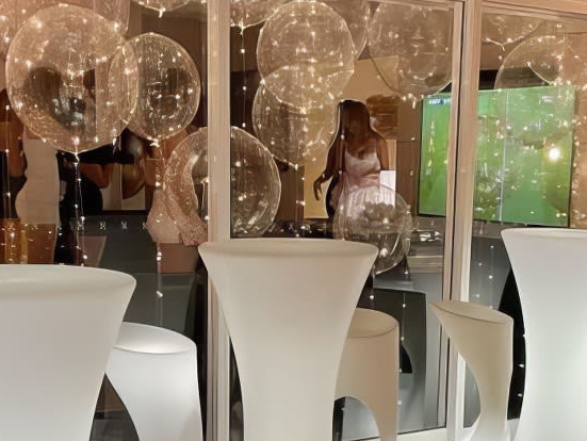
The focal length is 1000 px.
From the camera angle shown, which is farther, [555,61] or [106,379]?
[555,61]

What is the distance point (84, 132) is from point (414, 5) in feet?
4.38

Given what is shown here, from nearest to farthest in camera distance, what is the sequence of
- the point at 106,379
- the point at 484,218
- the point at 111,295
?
the point at 111,295 → the point at 106,379 → the point at 484,218

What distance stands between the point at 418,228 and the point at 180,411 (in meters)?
1.46

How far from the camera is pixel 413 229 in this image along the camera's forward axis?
12.5ft

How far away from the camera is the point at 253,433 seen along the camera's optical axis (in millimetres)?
2706

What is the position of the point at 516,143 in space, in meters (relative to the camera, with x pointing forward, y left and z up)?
(4.00, -0.89, 0.31)

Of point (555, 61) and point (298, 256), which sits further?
point (555, 61)

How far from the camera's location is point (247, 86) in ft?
11.2

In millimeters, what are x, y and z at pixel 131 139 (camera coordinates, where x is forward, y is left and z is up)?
(3234, 503, 250)

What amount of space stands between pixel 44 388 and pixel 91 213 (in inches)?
55.6

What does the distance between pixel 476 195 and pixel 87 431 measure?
7.57 ft

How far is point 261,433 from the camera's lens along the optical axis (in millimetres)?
2685

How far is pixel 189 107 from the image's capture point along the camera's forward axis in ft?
10.7

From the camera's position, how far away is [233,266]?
100 inches

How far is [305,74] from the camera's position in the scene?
3.53 meters

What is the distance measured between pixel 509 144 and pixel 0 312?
2.66 metres

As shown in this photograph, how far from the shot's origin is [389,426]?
3012 millimetres

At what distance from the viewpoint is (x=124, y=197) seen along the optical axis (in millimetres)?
3237

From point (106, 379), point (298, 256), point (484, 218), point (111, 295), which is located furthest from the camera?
point (484, 218)

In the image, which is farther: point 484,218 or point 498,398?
point 484,218

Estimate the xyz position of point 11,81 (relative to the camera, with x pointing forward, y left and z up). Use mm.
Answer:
(3008, 805, 392)

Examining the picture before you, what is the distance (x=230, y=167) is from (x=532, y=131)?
4.49 feet
